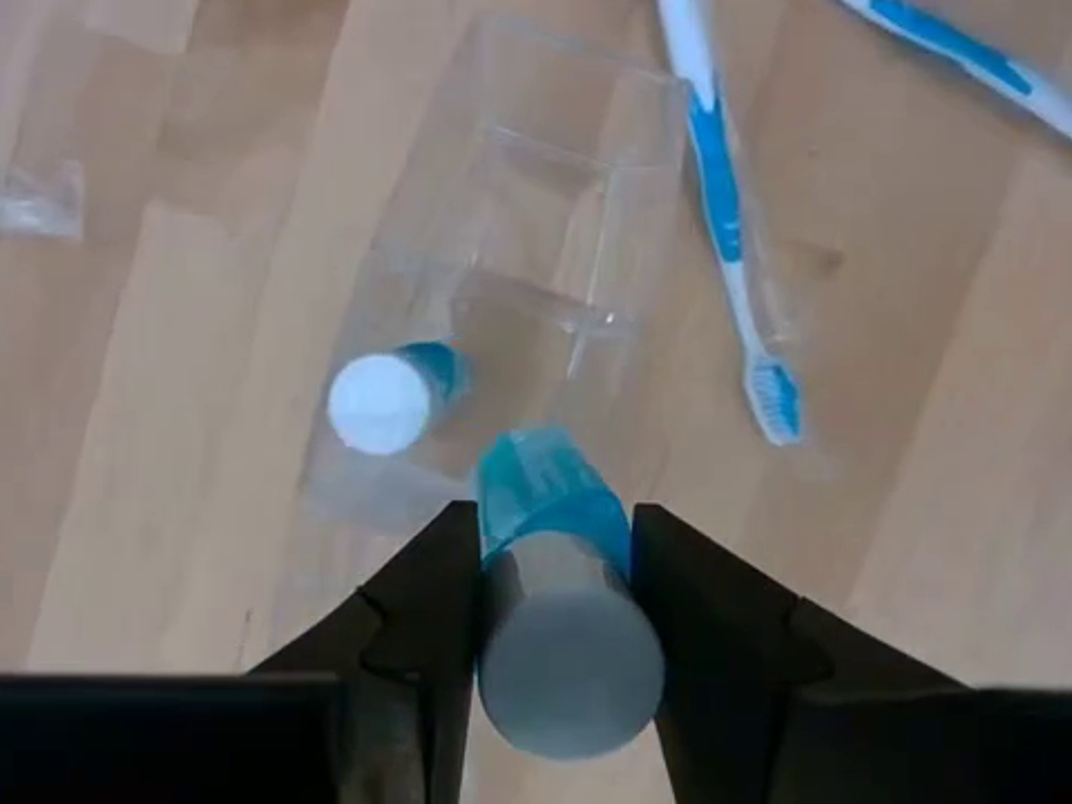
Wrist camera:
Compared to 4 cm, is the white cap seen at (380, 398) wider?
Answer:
No
